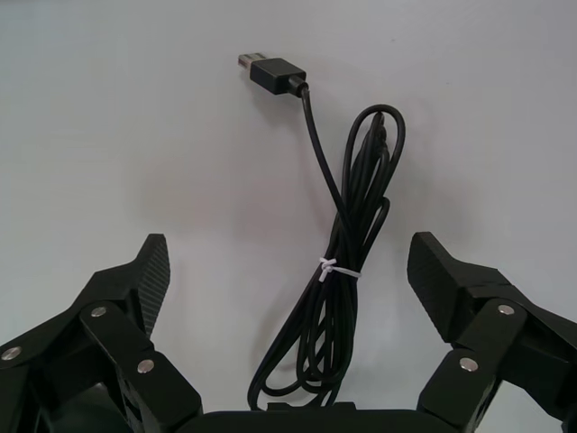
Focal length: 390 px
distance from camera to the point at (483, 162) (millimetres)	204
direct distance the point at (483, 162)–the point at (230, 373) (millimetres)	179
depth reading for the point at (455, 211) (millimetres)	208
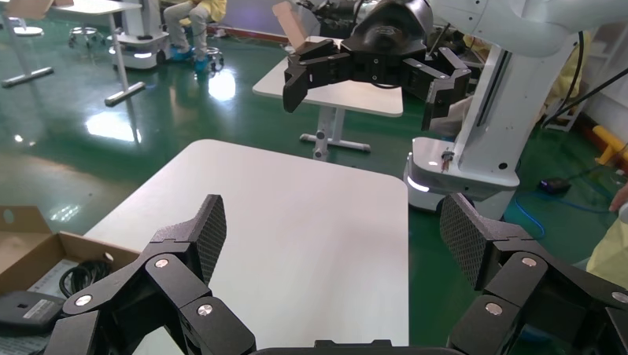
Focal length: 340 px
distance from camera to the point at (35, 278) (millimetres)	514
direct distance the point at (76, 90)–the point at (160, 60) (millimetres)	964
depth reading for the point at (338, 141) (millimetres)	2587
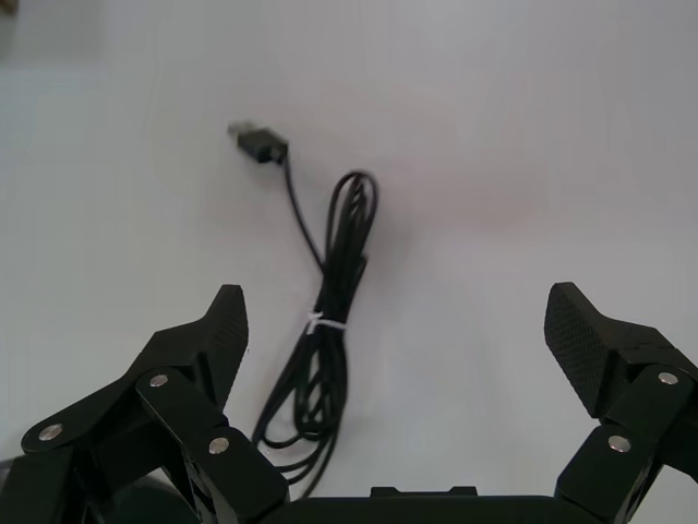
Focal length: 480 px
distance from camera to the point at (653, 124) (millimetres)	259
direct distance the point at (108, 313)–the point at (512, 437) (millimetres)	245
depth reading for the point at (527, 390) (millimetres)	266
